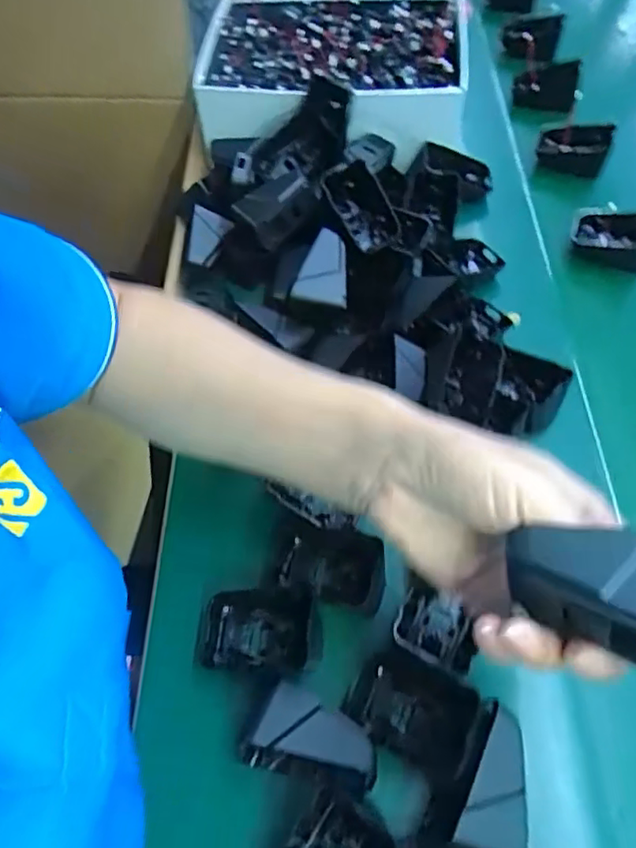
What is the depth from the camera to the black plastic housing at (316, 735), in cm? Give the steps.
Edges: (243, 731), (376, 758)
True size parallel to the image plane ~ 7.0 cm
Size in pixels = sqrt((376 - 243)**2 + (758 - 731)**2) = 136 px
Focal length ~ 610 px
Distance = focal length * true size / size in pixels = 610 * 7.0 / 136 = 31.4 cm
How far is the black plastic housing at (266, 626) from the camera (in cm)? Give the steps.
Edges: (196, 641), (320, 641)
True size parallel to the image plane ~ 7.2 cm
Size in pixels = 320 - 196 = 124 px
Distance = focal length * true size / size in pixels = 610 * 7.2 / 124 = 35.4 cm
